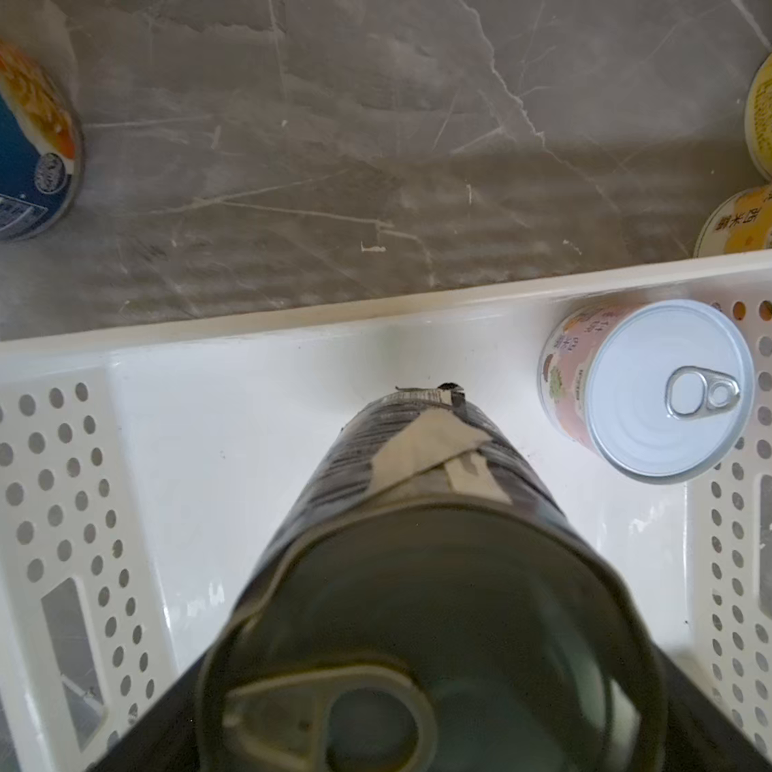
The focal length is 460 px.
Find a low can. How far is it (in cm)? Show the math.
Location: (645, 372)
Endpoints: (642, 306), (651, 482)
Apparent span = √((651 − 642)² + (482 − 306)²) = 176 px
Real span ≈ 7.2 cm
Depth = focal length × real span / apparent span = 460 × 7.2 / 176 = 18.8 cm
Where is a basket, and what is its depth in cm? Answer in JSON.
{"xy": [128, 452], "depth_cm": 24.1}
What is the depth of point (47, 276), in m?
0.23
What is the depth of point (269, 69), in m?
0.22
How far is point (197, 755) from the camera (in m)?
0.07
